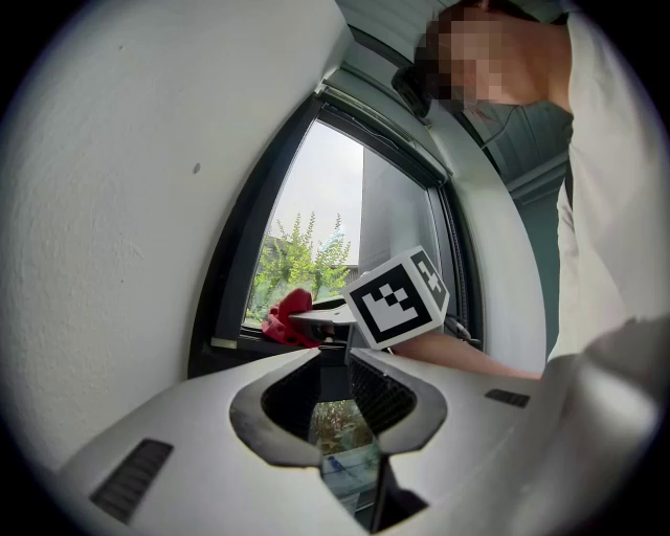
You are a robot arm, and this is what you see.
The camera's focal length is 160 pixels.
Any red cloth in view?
Yep.
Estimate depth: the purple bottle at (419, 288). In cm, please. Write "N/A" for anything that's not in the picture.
N/A
